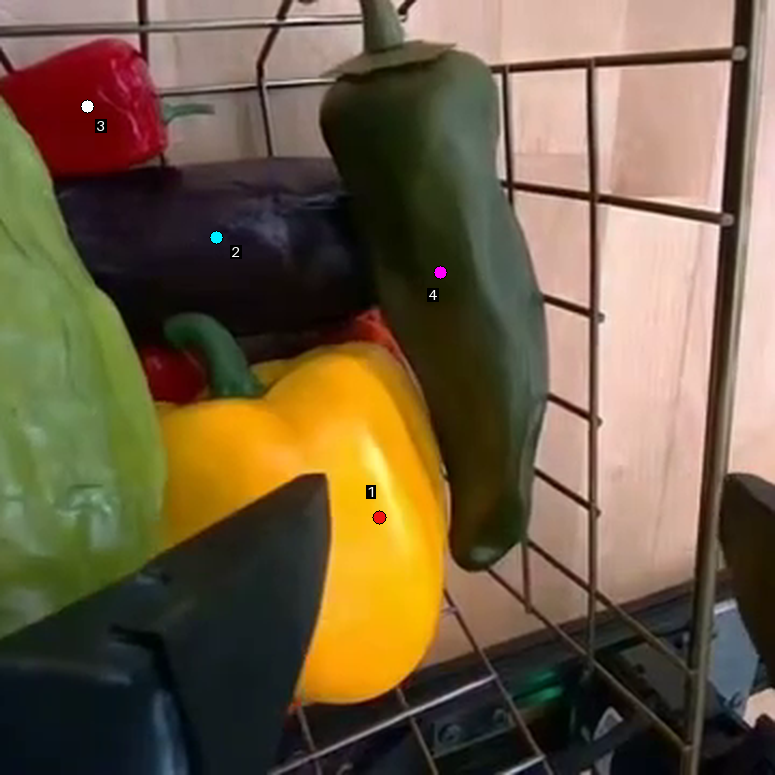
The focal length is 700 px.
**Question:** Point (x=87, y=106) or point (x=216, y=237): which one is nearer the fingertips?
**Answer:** Point (x=216, y=237)

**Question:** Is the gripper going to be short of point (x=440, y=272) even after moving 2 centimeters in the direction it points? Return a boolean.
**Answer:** True

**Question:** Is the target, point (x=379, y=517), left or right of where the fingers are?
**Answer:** Left

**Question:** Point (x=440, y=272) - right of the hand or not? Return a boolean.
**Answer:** False

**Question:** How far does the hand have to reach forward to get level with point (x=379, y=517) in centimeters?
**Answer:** 2.8 centimeters

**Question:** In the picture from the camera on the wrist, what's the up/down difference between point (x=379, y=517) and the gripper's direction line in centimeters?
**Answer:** Down 1.9 centimeters

